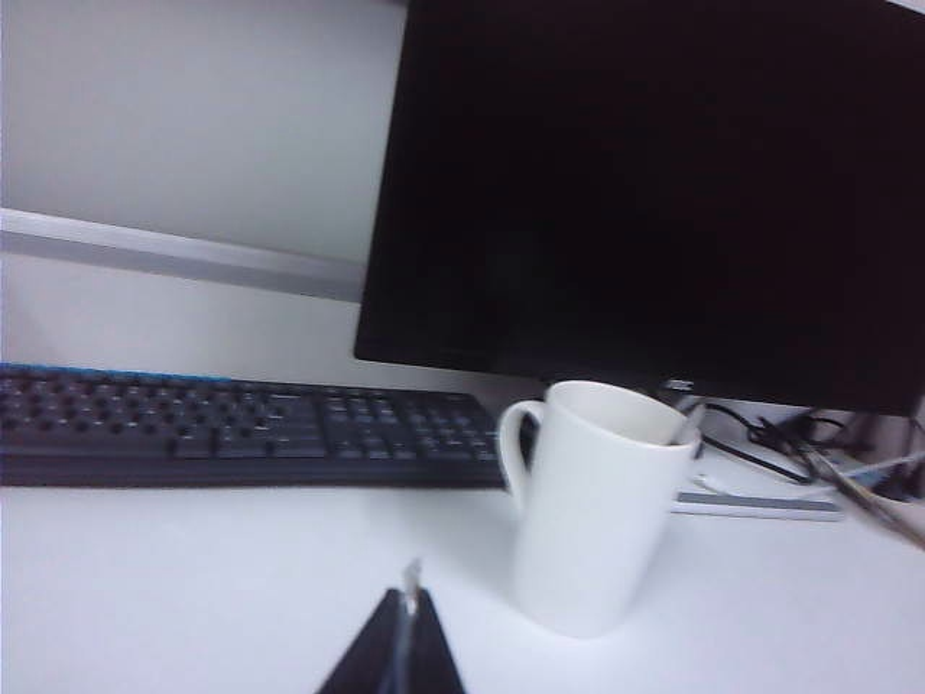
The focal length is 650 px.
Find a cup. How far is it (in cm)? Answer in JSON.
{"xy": [593, 506], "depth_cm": 32.6}
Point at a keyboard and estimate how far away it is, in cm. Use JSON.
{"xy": [247, 431], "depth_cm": 43.5}
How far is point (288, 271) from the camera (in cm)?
59.9
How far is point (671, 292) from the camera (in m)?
0.51
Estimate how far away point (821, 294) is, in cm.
54.4
